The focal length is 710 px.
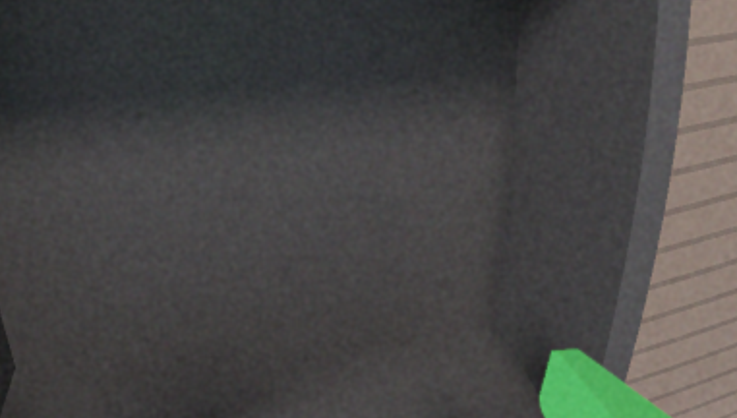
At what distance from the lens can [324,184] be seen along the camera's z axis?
0.564 ft

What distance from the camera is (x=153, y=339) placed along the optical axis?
0.592 feet

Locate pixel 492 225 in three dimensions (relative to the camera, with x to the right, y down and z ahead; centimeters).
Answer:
(3.3, 0.5, 18.8)

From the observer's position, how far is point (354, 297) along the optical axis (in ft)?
0.617

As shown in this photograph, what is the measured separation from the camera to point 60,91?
0.484 feet

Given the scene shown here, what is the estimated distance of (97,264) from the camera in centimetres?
16.8

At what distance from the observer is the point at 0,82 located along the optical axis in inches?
5.63

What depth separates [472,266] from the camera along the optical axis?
0.630ft

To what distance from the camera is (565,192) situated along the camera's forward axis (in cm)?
15.3
